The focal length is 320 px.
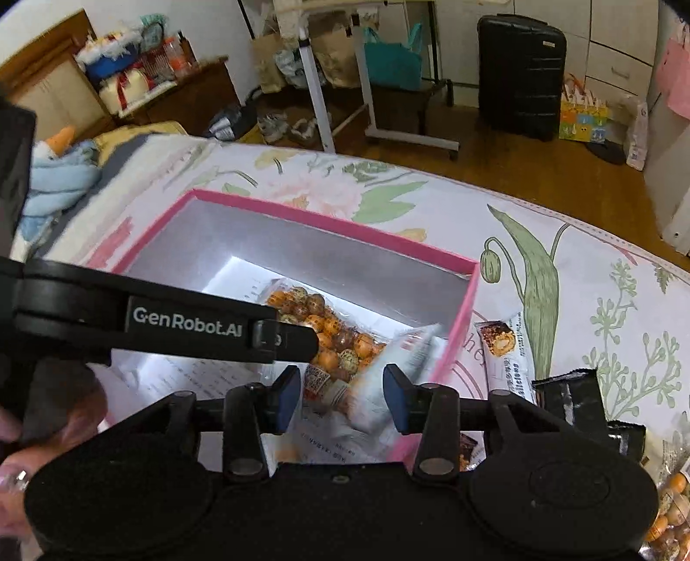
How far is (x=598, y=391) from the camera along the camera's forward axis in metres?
0.181

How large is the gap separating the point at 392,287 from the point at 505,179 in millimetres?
1016

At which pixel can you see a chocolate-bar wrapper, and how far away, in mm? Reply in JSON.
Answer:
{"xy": [502, 346], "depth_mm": 228}

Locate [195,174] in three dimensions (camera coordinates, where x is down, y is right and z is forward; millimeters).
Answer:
(-206, -285, 552)

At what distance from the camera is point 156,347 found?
3.13 inches

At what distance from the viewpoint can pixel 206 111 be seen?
1035mm

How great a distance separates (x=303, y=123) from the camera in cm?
134.1

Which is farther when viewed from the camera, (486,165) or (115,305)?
(486,165)

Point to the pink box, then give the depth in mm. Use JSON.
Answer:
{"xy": [336, 227], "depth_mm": 233}

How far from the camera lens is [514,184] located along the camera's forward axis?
3.302 feet

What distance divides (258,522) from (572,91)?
165.9cm

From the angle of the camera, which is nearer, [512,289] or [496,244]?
[512,289]

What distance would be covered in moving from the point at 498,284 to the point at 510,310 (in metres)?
0.030

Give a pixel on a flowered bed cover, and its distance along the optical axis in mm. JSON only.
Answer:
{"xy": [583, 280], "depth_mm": 269}

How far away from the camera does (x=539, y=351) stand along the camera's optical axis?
0.780ft

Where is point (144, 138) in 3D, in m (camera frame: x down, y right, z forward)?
(-0.423, -0.580, 0.748)

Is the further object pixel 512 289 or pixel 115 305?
pixel 512 289

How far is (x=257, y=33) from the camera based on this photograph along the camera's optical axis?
1336mm

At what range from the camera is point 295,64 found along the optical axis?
4.222 feet

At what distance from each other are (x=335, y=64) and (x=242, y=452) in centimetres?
150.8
